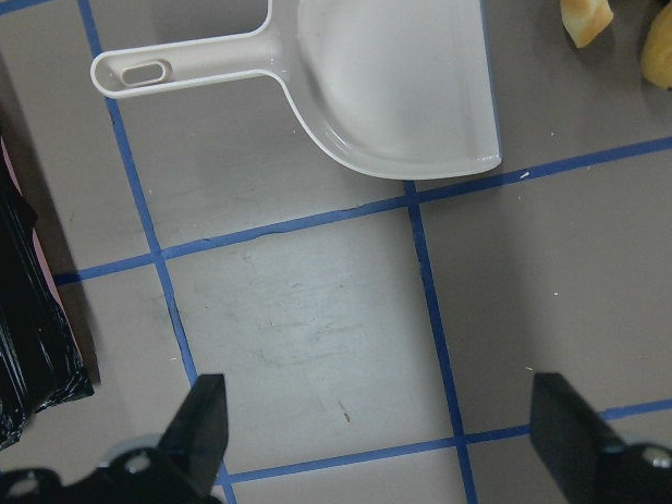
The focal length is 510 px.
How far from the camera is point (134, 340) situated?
19.22 inches

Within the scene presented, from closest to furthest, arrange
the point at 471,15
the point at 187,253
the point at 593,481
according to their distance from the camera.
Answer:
the point at 593,481 → the point at 471,15 → the point at 187,253

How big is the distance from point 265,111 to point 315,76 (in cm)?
5.2

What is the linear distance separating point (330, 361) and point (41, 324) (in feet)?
0.838

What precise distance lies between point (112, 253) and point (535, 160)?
15.14 inches

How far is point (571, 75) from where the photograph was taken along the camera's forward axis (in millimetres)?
413

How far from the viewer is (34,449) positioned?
521mm

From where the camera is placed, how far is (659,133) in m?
0.417

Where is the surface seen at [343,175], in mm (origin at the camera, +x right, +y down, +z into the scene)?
(7, -66, 443)

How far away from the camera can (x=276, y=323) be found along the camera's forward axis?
18.65 inches

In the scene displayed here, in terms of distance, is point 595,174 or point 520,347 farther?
point 520,347

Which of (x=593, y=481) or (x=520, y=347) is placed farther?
(x=520, y=347)

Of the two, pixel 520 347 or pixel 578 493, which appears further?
pixel 520 347

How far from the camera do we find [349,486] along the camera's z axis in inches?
19.73

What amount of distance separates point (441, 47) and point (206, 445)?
37.9 cm

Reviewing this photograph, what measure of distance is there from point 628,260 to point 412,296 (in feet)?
0.622

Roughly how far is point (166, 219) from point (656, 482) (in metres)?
0.436

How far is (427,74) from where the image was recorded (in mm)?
418

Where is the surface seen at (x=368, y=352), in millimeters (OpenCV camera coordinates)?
(30, 93, 472)

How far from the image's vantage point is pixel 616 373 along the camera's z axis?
45.9cm

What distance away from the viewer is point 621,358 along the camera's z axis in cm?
45.6

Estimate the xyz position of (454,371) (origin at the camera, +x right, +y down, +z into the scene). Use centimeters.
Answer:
(11.0, 11.1, 47.0)

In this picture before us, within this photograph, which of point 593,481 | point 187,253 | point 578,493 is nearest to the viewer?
point 593,481
